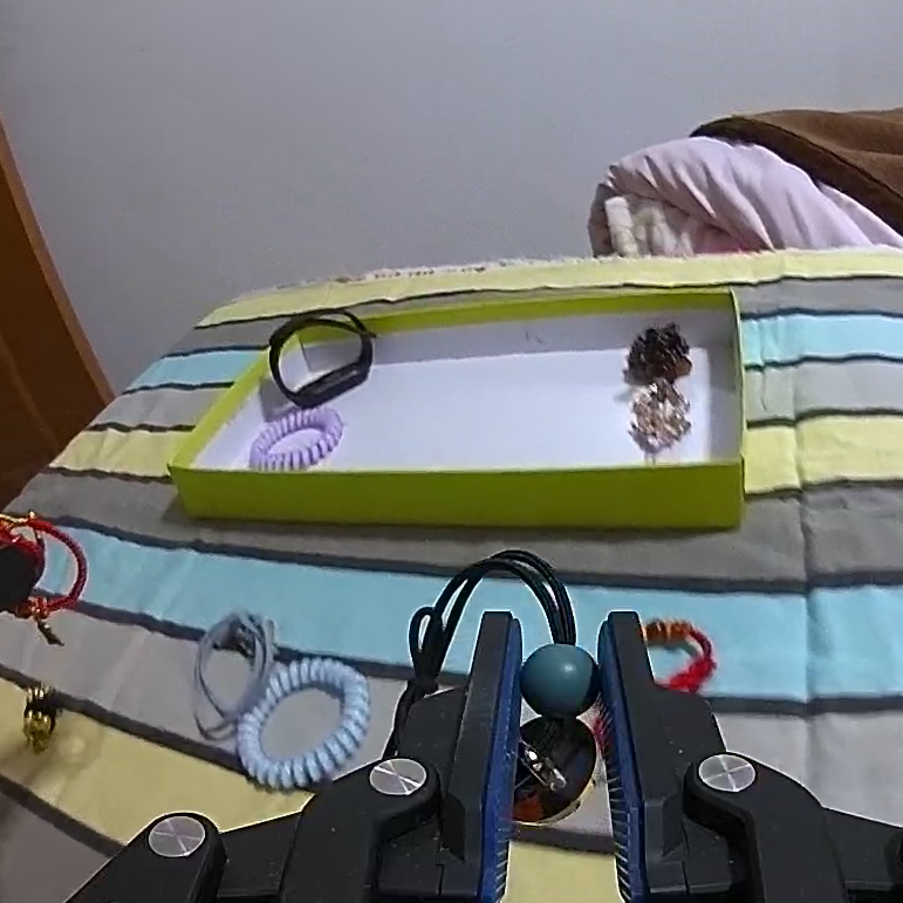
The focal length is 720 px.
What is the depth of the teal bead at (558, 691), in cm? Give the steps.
True span ≈ 1.1 cm
Edge pixels: (558, 643), (558, 717)
Span in pixels = 717 − 643 = 74 px
Depth = focal length × true span ÷ span in pixels = 720 × 1.1 ÷ 74 = 10.7 cm
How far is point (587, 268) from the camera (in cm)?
50.2
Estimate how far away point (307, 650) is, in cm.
26.6
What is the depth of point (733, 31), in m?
1.315
